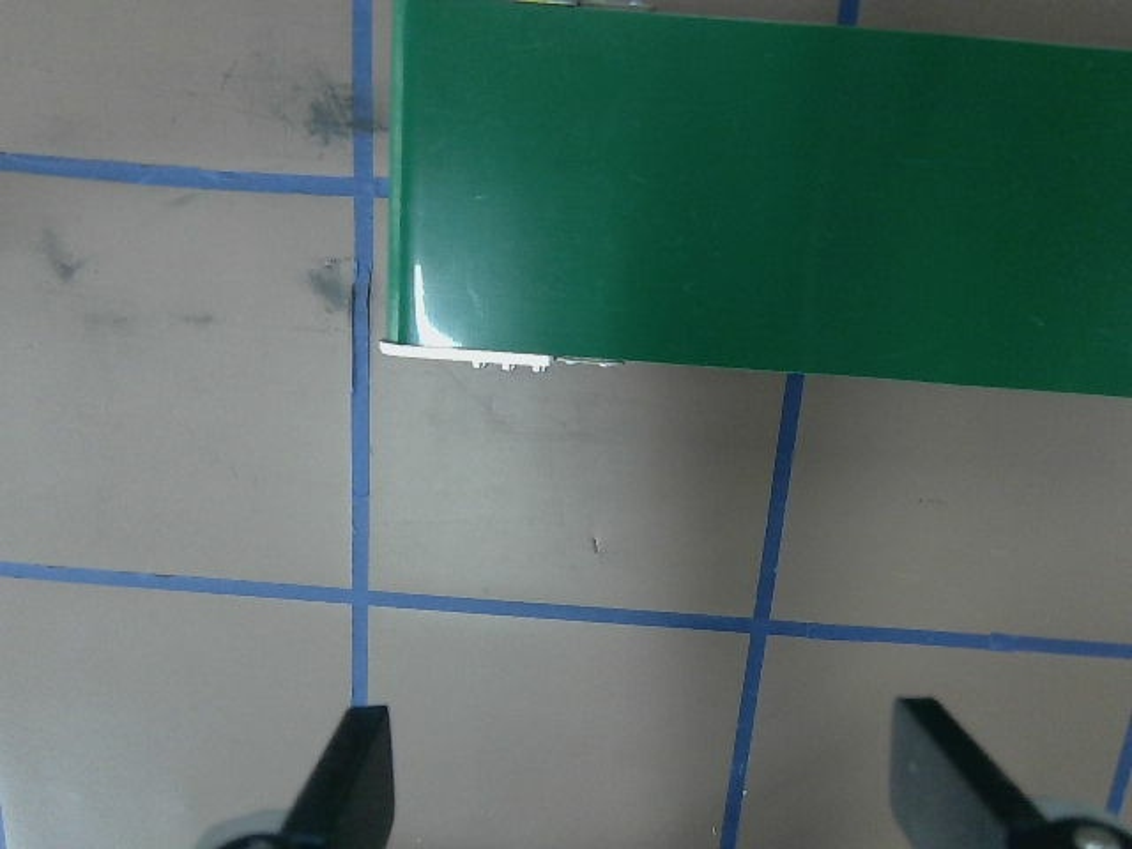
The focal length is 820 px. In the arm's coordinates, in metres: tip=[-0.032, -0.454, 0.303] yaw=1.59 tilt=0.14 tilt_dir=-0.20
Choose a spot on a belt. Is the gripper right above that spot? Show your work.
Belt: at (761, 179)
Where the gripper would land: (609, 398)
Offset right in the picture ≈ 0.065 m
Offset up in the picture ≈ 0.114 m
Picture right, in the arm's axes = (cos(yaw), sin(yaw)) = (cos(1.59), sin(1.59)) = (-0.019, 1.000)
Picture up, in the arm's axes = (-sin(yaw), cos(yaw)) = (-1.000, -0.019)
Move = offset right * picture right + offset up * picture up = 0.065 * (-0.019, 1.000) + 0.114 * (-1.000, -0.019) = (-0.115, 0.063) m
New position = tip + move = (-0.032, -0.454) + (-0.115, 0.063) = (-0.147, -0.391) m
Length of the move = sqrt((-0.115)^2 + 0.063^2) = 0.131 m
Lined up (within 0.02 m)? 0.131 >= 0.02, so no
